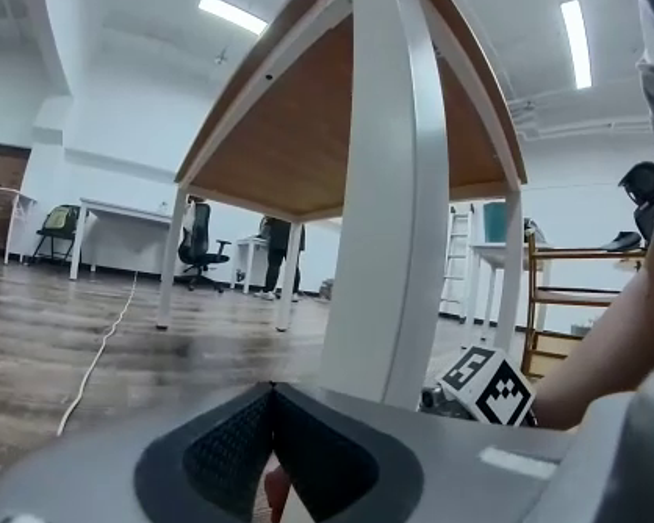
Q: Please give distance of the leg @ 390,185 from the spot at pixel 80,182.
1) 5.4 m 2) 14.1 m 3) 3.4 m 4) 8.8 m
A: 3) 3.4 m
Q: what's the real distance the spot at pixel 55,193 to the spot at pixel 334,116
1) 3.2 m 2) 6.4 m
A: 1) 3.2 m
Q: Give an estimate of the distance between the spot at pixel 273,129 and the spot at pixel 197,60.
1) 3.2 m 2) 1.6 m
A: 1) 3.2 m
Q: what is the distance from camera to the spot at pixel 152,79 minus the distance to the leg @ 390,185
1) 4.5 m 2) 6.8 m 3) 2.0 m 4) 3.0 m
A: 3) 2.0 m
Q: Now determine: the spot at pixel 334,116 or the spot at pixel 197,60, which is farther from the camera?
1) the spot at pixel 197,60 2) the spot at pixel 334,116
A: 1) the spot at pixel 197,60
